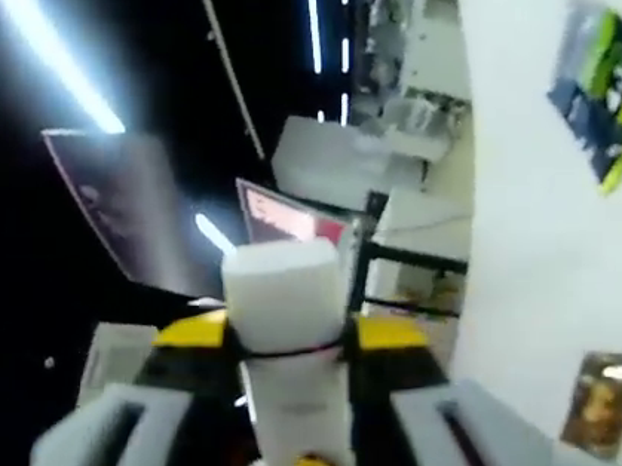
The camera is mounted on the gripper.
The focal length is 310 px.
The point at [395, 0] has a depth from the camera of 3.42 m.
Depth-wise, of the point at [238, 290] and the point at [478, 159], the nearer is the point at [238, 290].
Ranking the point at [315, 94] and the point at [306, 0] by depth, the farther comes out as the point at [315, 94].
